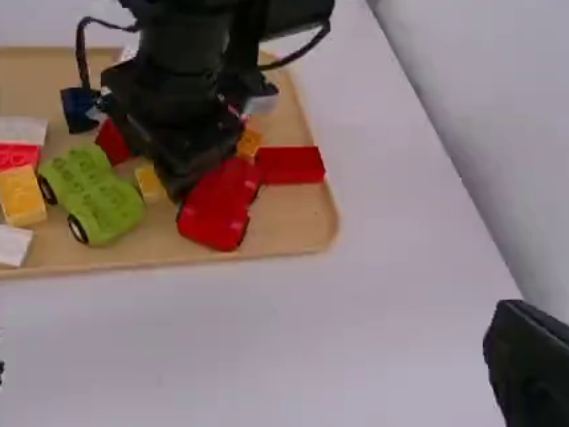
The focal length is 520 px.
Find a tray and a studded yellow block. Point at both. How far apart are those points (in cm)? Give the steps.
Tray: pixel (19, 78), depth ≈ 54.8 cm
Studded yellow block: pixel (21, 202), depth ≈ 43.5 cm
Gap across the image ≈ 12.7 cm
Depth gap = 54.8 - 43.5 = 11.3 cm
Total distance = √(gap across the image² + depth gap²) = √(12.7² + 11.3²) = 17.0 cm
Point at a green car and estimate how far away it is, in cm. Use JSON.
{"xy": [104, 207], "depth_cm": 44.3}
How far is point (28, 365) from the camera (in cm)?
37.7
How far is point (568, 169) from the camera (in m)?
0.47
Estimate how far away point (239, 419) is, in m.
0.38
